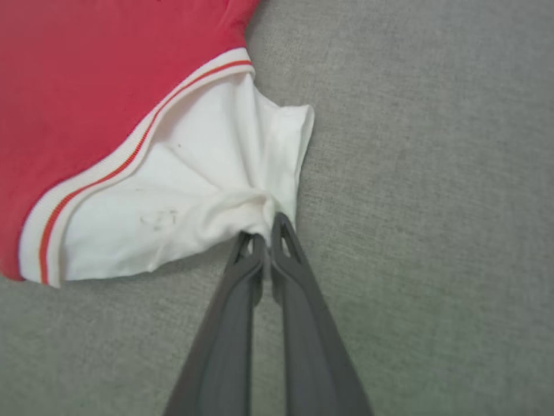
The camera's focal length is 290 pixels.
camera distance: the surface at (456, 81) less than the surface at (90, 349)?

no

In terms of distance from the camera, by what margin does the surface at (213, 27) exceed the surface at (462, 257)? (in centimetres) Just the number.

4.1

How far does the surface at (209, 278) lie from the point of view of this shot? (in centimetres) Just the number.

12.6

